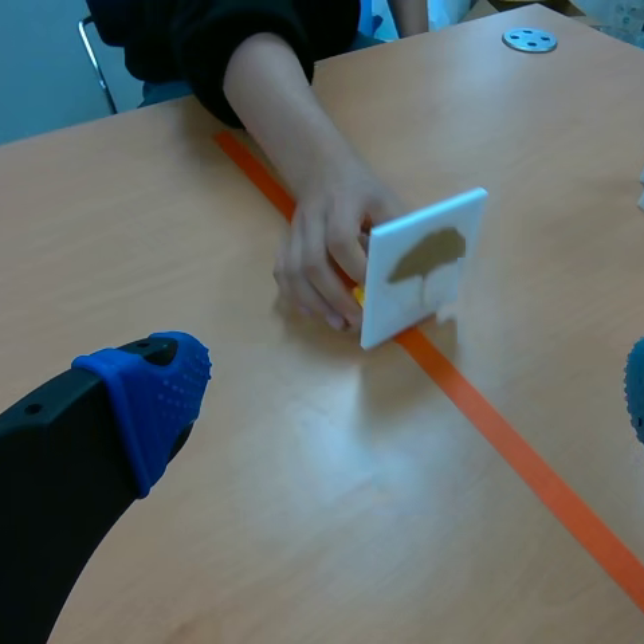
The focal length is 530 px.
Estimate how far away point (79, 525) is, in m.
0.080
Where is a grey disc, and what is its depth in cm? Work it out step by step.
Location: (534, 40)
Opposite edges: (503, 40), (556, 40)
Apparent span = 556 − 503 = 53 px
Actual span ≈ 7.6 cm
Distance from the camera = focal length × actual span ÷ apparent span = 530 × 7.6 ÷ 53 = 76.0 cm
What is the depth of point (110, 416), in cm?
8.6
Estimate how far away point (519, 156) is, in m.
0.555
